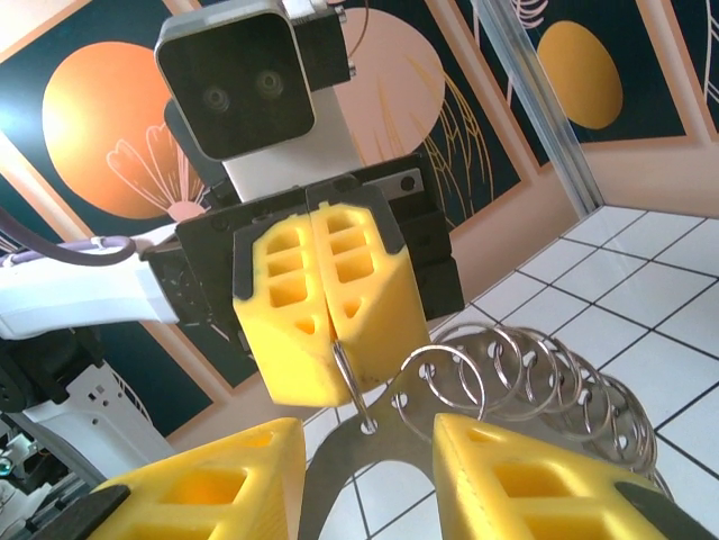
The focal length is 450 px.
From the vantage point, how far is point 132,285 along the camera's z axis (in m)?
0.29

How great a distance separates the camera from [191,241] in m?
0.17

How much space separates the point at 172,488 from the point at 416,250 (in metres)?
0.13

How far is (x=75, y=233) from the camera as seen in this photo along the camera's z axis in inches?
27.55

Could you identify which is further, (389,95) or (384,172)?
(389,95)

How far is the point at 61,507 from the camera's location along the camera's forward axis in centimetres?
108.4

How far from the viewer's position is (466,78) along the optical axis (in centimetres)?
76.2

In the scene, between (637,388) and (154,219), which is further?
(154,219)

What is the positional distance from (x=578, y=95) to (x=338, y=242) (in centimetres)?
73.8

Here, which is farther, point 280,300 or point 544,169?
point 544,169

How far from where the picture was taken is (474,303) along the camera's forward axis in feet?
2.58

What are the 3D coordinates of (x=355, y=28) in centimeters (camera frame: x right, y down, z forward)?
(-0.6, -39.7, 71.2)

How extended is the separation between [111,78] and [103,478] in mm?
557

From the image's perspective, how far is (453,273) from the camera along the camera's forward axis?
184 millimetres

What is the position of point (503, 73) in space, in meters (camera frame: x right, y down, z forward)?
(0.253, -0.351, 0.771)

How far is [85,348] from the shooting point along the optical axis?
417 millimetres

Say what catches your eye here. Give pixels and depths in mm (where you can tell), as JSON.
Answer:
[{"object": "flat plate", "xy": [371, 478], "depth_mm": 576}, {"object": "keyring", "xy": [511, 377]}]

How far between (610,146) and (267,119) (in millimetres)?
742
